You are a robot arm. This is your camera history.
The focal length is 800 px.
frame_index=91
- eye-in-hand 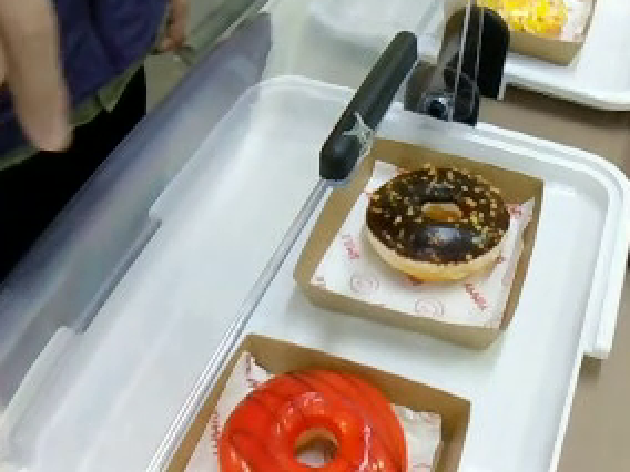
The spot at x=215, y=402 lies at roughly 41.9 centimetres from the camera.
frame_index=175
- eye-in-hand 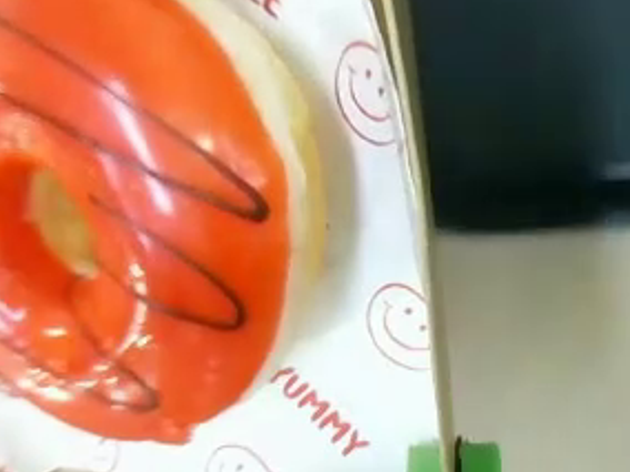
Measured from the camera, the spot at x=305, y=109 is 12.8 centimetres away.
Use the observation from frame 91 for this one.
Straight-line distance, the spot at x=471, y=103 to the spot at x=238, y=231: 19.0 centimetres.
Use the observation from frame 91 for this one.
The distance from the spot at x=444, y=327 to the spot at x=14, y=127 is 38.9 centimetres.
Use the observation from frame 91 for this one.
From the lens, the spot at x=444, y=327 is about 45.8 centimetres away.
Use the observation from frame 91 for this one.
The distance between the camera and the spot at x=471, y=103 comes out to 56.8 centimetres.
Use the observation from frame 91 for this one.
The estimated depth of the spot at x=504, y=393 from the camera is 44.9 centimetres.
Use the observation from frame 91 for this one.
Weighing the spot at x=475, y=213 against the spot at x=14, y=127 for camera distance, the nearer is the spot at x=475, y=213.
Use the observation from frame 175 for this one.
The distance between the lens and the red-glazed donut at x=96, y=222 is 12.7 centimetres.
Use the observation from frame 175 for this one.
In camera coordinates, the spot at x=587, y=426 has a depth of 26.7 centimetres.
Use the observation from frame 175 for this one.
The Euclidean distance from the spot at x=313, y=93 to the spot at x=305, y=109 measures 0.4 centimetres.
